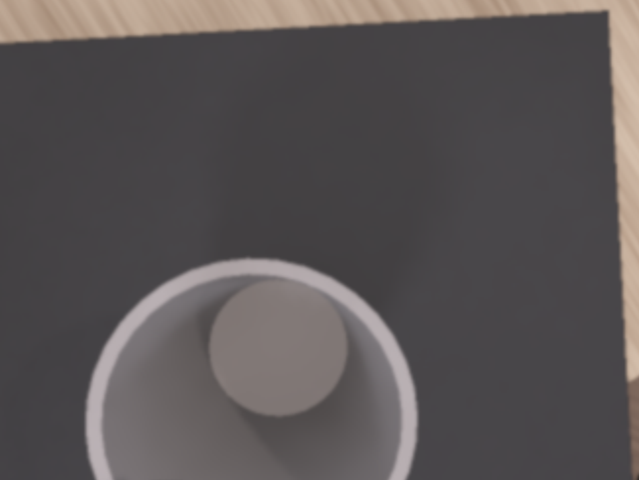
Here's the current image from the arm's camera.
**Question:** What's the depth to the cup at pixel x=256, y=416?
**Answer:** Somewhere near 22.7 centimetres.

**Question:** Give the depth of the box at pixel x=288, y=166 relative to the camera.
**Answer:** 22.8 centimetres from the camera.

**Question:** Please compute the straight-line distance between the box at pixel x=288, y=166 and the spot at x=115, y=156.
**Answer:** Straight line: 5.1 centimetres.

**Question:** Distance of the spot at x=480, y=473 from the lens?
**Answer:** Around 23.4 centimetres.

